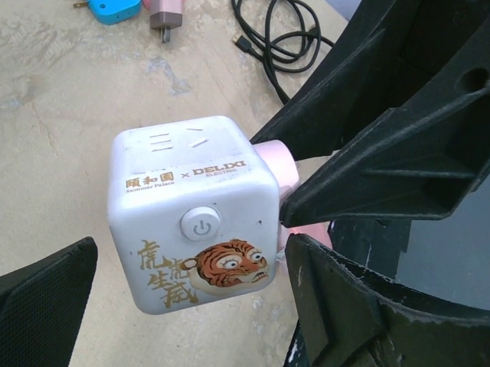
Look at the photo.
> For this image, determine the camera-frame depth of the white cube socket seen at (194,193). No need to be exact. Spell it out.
four inches
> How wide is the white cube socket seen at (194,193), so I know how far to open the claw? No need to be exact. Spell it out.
two inches
